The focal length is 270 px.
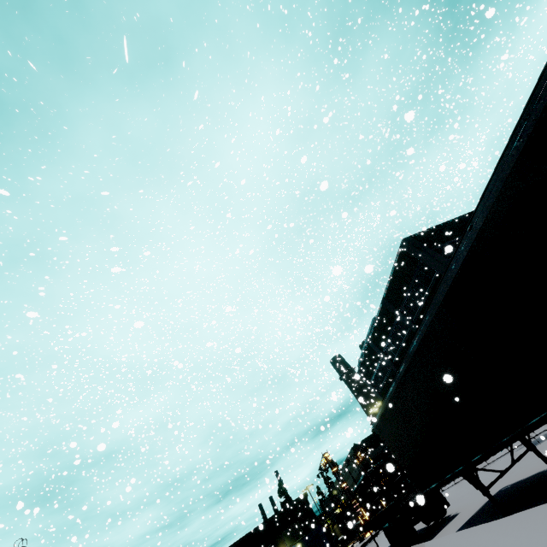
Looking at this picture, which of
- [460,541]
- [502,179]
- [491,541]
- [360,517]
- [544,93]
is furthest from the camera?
[360,517]

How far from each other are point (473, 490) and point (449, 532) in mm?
4718

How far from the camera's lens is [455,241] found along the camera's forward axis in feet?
85.5

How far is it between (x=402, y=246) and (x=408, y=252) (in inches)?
35.3

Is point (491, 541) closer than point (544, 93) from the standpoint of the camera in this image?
No

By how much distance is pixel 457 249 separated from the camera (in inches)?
219

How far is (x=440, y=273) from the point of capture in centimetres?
2398

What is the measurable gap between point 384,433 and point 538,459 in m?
5.42

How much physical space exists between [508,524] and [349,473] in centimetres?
7058

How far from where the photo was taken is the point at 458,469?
7.92 metres

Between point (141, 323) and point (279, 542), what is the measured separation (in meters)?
71.7

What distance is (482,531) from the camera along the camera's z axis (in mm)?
5578

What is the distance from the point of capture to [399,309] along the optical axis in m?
29.3

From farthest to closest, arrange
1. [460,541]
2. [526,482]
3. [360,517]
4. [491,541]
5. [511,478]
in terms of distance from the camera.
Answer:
[360,517] > [511,478] > [526,482] > [460,541] > [491,541]

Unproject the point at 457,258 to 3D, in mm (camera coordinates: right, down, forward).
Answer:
(3764, -306, 5590)

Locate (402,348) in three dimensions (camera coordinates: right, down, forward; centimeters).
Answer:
(1492, 867, 3172)

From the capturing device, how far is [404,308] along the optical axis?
29.4 metres

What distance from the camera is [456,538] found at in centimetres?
638

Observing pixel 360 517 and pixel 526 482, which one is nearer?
pixel 526 482

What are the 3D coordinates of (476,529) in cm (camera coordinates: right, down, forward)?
(443, 559, 597)

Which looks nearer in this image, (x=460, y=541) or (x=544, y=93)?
(x=544, y=93)

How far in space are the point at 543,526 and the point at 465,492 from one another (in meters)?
14.1

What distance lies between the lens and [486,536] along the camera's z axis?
5152mm
